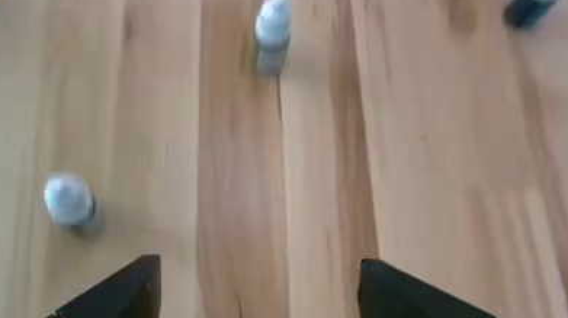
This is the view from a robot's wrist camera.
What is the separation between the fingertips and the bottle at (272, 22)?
around 15.1 cm
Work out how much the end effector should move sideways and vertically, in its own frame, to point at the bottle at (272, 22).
1.1 cm right, 5.8 cm up
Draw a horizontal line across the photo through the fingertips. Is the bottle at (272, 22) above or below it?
above
